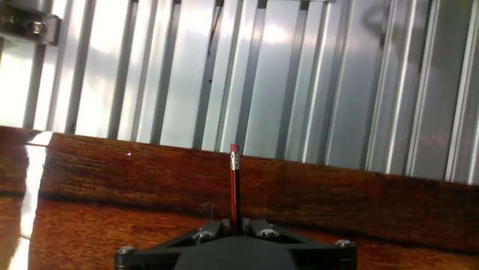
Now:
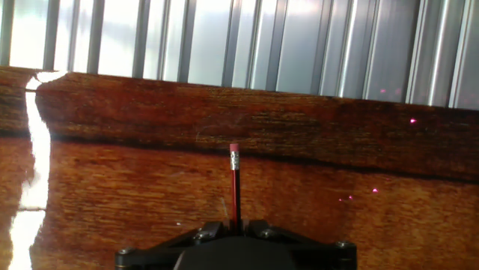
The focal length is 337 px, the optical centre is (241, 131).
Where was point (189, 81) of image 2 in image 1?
[244, 153]
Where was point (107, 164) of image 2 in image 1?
[162, 231]
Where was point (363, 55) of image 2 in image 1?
[408, 135]
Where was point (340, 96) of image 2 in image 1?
[387, 173]
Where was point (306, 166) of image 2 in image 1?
[353, 239]
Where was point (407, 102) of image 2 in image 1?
[447, 180]
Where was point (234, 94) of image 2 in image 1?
[287, 167]
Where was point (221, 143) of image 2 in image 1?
[272, 214]
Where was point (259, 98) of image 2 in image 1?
[310, 172]
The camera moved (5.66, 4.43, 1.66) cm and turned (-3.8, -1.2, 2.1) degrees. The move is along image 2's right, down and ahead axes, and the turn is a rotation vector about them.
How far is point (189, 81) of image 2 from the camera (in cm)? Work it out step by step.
Same point in image 1: (244, 153)
Lens distortion: small
Without the rotation = (244, 153) rotated by (3.8, 1.2, -2.1) degrees = (251, 130)
Parallax in x = 251 - 189 = 62 px
Pixels from centre = 251 - 241 = 10 px
Depth = (focal length · move right - pixels from centre · move ahead) / parallax = (337 · 5.66 - 10 · 1.66) / 62 = (1907.42 - 16.6) / 62 = 1890.82 / 62 = 30.5 cm
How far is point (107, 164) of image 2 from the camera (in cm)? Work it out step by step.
Same point in image 1: (162, 231)
Lens distortion: small
Without the rotation = (162, 231) rotated by (3.8, 1.2, -2.1) degrees = (174, 209)
Parallax in x = 174 - 107 = 67 px
Pixels from centre = 174 - 241 = -67 px
Depth = (focal length · move right - pixels from centre · move ahead) / parallax = (337 · 5.66 - (-67) · 1.66) / 67 = (1907.42 - (-111.22)) / 67 = 2018.64 / 67 = 30.1 cm
